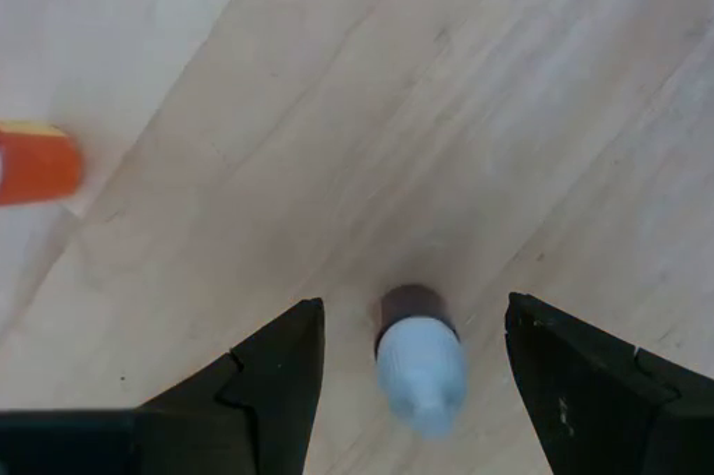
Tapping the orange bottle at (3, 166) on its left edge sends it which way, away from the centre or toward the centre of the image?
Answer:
Toward the centre
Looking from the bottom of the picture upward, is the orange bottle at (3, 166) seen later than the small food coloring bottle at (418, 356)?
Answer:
Yes
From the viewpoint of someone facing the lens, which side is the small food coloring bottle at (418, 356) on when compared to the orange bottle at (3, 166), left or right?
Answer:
Left
